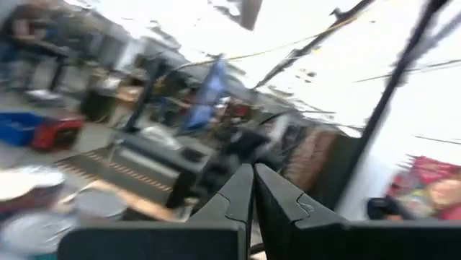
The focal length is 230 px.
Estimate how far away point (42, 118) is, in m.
2.562
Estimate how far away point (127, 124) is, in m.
1.107
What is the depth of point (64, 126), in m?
2.535
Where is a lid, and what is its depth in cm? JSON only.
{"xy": [94, 198], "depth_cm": 41.3}
